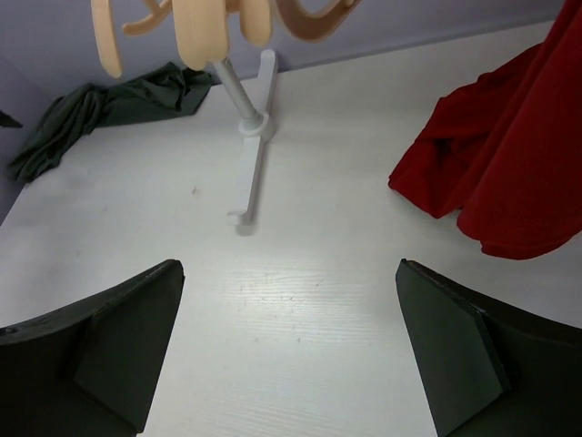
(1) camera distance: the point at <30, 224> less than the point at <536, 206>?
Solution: no
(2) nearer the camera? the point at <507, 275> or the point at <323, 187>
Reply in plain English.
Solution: That would be the point at <507, 275>.
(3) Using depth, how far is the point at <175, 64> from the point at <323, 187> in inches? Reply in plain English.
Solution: I get 17.9 inches.
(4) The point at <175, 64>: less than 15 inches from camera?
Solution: no
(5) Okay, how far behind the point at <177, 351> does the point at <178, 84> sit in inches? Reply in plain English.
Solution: 11.0 inches farther.
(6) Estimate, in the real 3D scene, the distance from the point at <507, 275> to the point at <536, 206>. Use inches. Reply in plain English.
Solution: ~7.3 inches
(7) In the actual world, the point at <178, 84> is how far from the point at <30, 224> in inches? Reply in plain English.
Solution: I'd say 16.2 inches.
